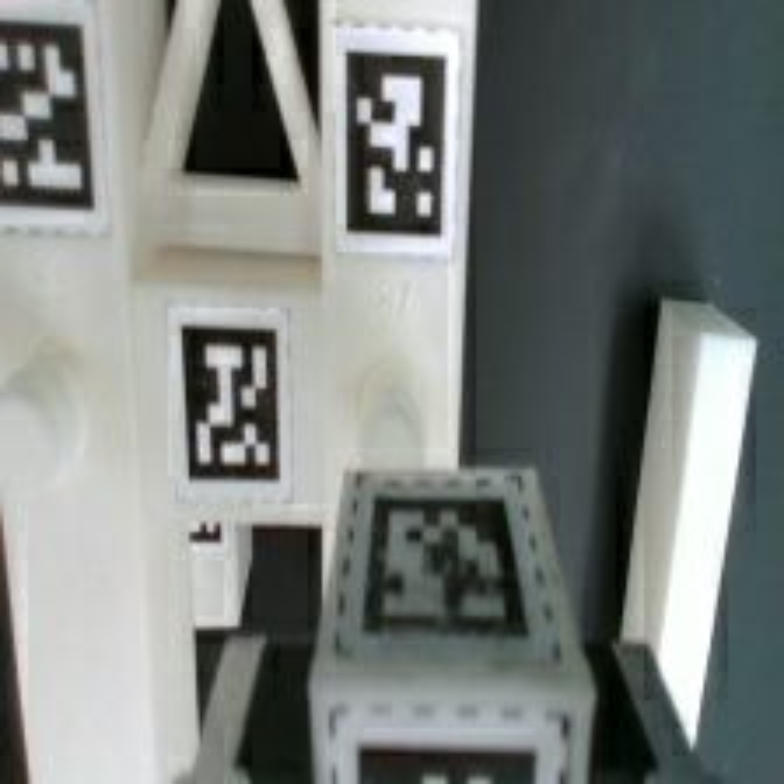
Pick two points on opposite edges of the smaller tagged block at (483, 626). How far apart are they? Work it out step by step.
Real span: about 2.9 cm
Endpoints: (323, 626), (572, 626)
Span in the image = 572 - 323 = 249 px
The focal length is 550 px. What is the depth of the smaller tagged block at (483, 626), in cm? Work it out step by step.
Distance from the camera = focal length * real span / span in the image = 550 * 2.9 / 249 = 6.4 cm
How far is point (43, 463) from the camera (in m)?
0.11
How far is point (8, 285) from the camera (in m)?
0.12
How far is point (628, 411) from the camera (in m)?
0.23
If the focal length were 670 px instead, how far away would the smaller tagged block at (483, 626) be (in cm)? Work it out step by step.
Distance from the camera = focal length * real span / span in the image = 670 * 2.9 / 249 = 7.8 cm
